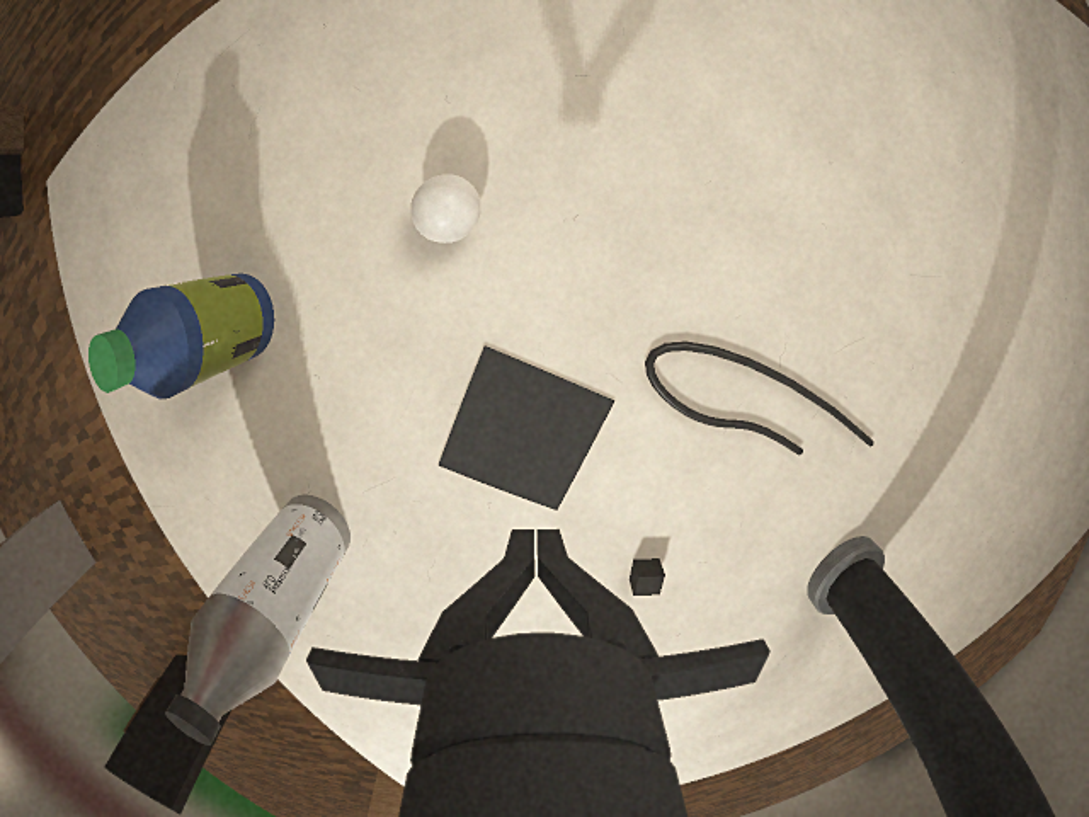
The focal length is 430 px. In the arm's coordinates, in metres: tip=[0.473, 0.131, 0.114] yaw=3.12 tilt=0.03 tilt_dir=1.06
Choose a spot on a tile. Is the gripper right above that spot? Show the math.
Tile: at (523, 429)
Where the gripper would land: (536, 414)
Error right in the picture ≈ -0.009 m
Error up in the picture ≈ -0.011 m
Picture right, in the arm's axes = (cos(yaw), sin(yaw)) = (cos(3.12), sin(3.12)) = (-1.000, 0.022)
Picture up, in the arm's axes = (-sin(yaw), cos(yaw)) = (-0.022, -1.000)
Move = error right × picture right + error up × picture up = -0.009 × (-1.000, 0.022) + (-0.011) × (-0.022, -1.000) = (0.009, 0.011) m
Target = tip + move = (0.473, 0.131) + (0.009, 0.011) = (0.482, 0.142) m
Length of the move = √(0.009² + 0.011²) = 0.014 m
Lined up (within 0.02 m)? 0.014 < 0.02, so yes
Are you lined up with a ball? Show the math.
Ball: at (444, 208)
Where the gripper would land: (536, 414)
Error right in the picture ≈ -0.047 m
Error up in the picture ≈ 0.127 m
Picture right, in the arm's axes = (cos(yaw), sin(yaw)) = (cos(3.12), sin(3.12)) = (-1.000, 0.022)
Picture up, in the arm's axes = (-sin(yaw), cos(yaw)) = (-0.022, -1.000)
Move = error right × picture right + error up × picture up = -0.047 × (-1.000, 0.022) + 0.127 × (-0.022, -1.000) = (0.044, -0.128) m
Target = tip + move = (0.473, 0.131) + (0.044, -0.128) = (0.517, 0.003) m
Length of the move = √(0.044² + (-0.128)²) = 0.135 m
Lined up (within 0.02 m)? 0.135 ≥ 0.02, so no
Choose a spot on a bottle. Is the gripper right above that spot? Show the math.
Bottle: at (257, 613)
Where the gripper would land: (536, 414)
Error right in the picture ≈ -0.163 m
Error up in the picture ≈ -0.079 m
Picture right, in the arm's axes = (cos(yaw), sin(yaw)) = (cos(3.12), sin(3.12)) = (-1.000, 0.022)
Picture up, in the arm's axes = (-sin(yaw), cos(yaw)) = (-0.022, -1.000)
Move = error right × picture right + error up × picture up = -0.163 × (-1.000, 0.022) + (-0.079) × (-0.022, -1.000) = (0.165, 0.075) m
Target = tip + move = (0.473, 0.131) + (0.165, 0.075) = (0.638, 0.206) m
Length of the move = √(0.165² + 0.075²) = 0.181 m
Lined up (within 0.02 m)? 0.181 ≥ 0.02, so no
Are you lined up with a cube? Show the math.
Cube: at (647, 577)
Where the gripper would land: (536, 414)
Error right in the picture ≈ 0.084 m
Error up in the picture ≈ -0.127 m
Picture right, in the arm's axes = (cos(yaw), sin(yaw)) = (cos(3.12), sin(3.12)) = (-1.000, 0.022)
Picture up, in the arm's axes = (-sin(yaw), cos(yaw)) = (-0.022, -1.000)
Move = error right × picture right + error up × picture up = 0.084 × (-1.000, 0.022) + (-0.127) × (-0.022, -1.000) = (-0.081, 0.129) m
Target = tip + move = (0.473, 0.131) + (-0.081, 0.129) = (0.392, 0.260) m
Length of the move = √((-0.081)² + 0.129²) = 0.152 m
Lined up (within 0.02 m)? 0.152 ≥ 0.02, so no
